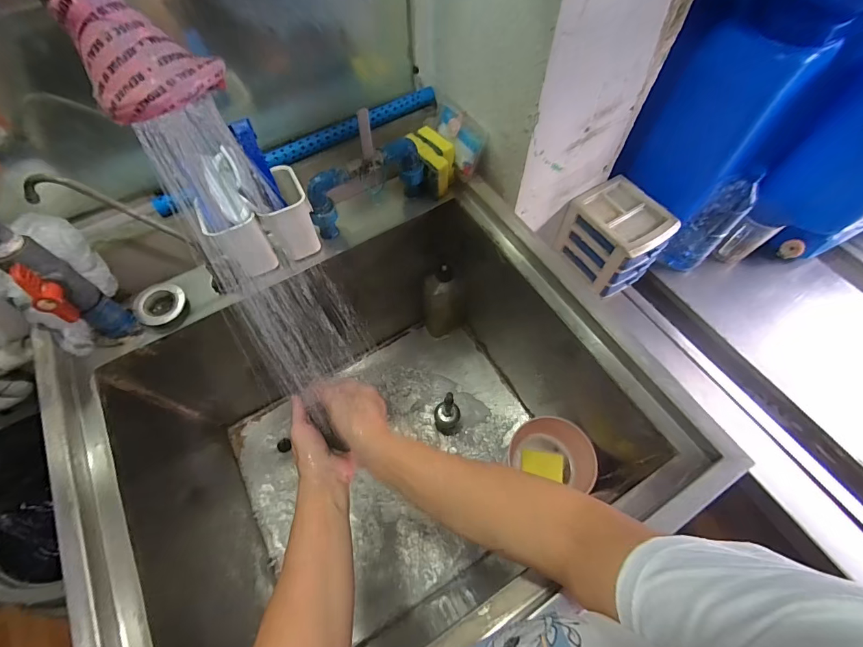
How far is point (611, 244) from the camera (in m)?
0.732
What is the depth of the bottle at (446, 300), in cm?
88.3
